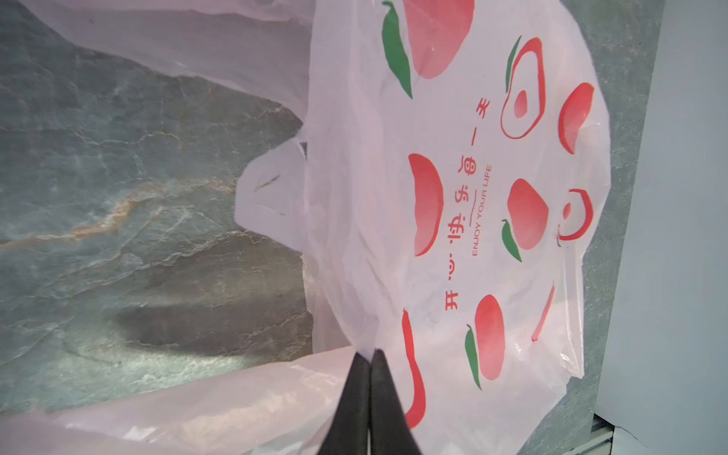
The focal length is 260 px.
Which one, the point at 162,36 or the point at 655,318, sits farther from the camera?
the point at 655,318

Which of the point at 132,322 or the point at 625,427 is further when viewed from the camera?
the point at 625,427

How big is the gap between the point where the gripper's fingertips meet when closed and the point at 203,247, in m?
0.131

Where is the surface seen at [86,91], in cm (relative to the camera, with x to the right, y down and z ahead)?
(-15.1, -6.5, 13.6)

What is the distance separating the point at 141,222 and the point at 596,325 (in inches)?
21.81

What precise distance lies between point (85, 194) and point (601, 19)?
533 millimetres

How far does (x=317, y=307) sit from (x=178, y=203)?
11.5 centimetres

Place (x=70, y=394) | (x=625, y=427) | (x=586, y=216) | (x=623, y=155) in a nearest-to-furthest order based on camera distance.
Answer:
(x=70, y=394)
(x=586, y=216)
(x=623, y=155)
(x=625, y=427)

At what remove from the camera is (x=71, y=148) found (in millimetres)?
136

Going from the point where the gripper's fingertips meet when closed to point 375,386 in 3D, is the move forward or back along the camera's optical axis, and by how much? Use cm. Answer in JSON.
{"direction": "back", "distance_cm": 1.9}

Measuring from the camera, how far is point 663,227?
1.247 feet

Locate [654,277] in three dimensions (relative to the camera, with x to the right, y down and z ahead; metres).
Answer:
(0.433, 0.081, 0.383)

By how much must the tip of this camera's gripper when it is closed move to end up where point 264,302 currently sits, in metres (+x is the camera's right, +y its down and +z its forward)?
(-0.073, 0.005, 0.088)

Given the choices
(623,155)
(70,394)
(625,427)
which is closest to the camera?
(70,394)

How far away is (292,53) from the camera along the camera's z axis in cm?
17.5

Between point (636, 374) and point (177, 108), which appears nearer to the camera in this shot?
point (177, 108)

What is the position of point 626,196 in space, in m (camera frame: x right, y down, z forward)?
(0.395, -0.033, 0.388)

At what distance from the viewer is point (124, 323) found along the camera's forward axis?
151mm

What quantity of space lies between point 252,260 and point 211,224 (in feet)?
0.112

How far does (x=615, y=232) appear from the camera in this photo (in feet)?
1.262

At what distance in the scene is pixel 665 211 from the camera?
38.0 cm

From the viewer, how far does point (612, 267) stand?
390 mm

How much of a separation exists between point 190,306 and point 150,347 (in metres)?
0.030

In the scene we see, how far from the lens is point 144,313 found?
155 mm

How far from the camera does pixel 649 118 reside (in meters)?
0.398

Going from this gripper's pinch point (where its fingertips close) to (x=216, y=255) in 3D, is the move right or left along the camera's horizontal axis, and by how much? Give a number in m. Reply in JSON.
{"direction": "left", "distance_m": 0.099}

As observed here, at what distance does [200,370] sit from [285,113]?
17.2cm
